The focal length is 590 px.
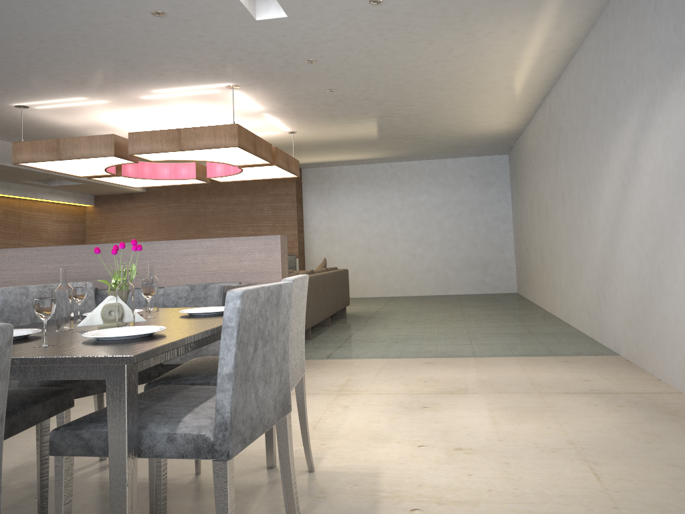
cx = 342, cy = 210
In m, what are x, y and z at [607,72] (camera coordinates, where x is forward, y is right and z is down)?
(4.29, 1.92, -1.00)

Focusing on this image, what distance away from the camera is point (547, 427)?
2698 millimetres

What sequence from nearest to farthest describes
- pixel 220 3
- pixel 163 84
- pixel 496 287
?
pixel 220 3, pixel 163 84, pixel 496 287

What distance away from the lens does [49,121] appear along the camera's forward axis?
22.4ft

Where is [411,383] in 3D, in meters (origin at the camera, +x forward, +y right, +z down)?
(3.73, 0.43, 1.09)

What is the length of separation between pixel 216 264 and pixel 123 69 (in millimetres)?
1875

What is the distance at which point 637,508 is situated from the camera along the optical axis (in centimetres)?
185

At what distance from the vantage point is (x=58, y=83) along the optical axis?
5.44m

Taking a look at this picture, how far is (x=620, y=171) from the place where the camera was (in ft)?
13.5

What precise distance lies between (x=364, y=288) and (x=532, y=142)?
4.46 meters

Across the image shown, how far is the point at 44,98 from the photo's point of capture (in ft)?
19.3

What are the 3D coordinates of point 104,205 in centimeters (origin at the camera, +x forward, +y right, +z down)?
(1154, -465, -9)

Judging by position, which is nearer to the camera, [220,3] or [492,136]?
[220,3]

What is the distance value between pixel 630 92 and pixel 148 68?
3791 millimetres

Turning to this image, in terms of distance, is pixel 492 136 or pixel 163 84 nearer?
pixel 163 84

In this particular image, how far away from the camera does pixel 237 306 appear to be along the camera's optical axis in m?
1.37

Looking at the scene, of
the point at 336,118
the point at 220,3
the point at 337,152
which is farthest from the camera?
the point at 337,152

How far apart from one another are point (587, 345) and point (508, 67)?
257 centimetres

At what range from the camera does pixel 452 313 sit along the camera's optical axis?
7.65 metres

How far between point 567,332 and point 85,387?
15.4ft

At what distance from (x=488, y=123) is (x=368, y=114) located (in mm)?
1851

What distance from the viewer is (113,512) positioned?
1284mm

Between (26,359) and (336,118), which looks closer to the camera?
(26,359)
